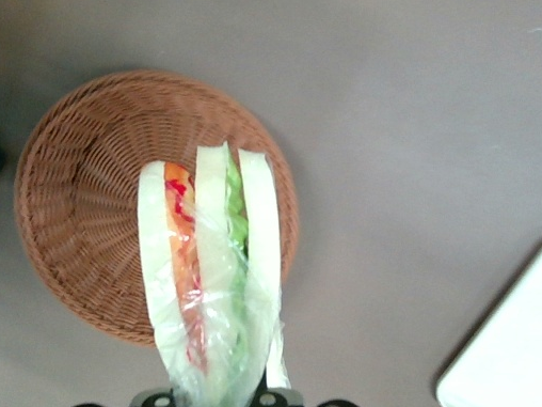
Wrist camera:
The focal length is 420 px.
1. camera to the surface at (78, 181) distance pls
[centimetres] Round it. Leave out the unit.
47
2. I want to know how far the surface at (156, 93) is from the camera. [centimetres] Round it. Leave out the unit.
41
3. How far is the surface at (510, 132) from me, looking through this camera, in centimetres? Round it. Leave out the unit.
44
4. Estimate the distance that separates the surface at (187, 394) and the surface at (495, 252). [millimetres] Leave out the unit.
454
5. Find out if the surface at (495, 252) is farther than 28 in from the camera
No.
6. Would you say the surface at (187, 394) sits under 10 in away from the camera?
Yes.
